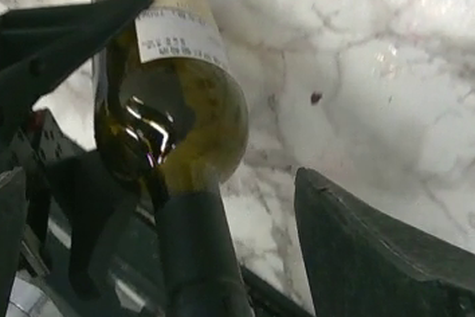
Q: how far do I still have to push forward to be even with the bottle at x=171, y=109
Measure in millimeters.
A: 63 millimeters
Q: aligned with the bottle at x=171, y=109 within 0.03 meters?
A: no
